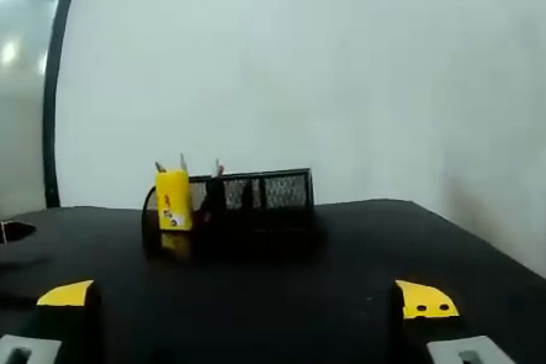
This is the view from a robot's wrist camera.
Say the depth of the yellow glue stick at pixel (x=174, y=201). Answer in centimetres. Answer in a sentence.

The camera is separated from the yellow glue stick at pixel (x=174, y=201) by 34.1 centimetres.

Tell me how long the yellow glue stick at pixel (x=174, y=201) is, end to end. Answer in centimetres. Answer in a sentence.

In real life, the yellow glue stick at pixel (x=174, y=201) is about 8.2 centimetres long.

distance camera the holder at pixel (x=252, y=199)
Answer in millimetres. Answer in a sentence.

The z-distance from the camera to the holder at pixel (x=252, y=199) is 383 millimetres.

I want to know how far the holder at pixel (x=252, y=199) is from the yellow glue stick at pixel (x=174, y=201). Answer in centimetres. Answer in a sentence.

From the holder at pixel (x=252, y=199) to the yellow glue stick at pixel (x=174, y=201) it is 11.3 centimetres.

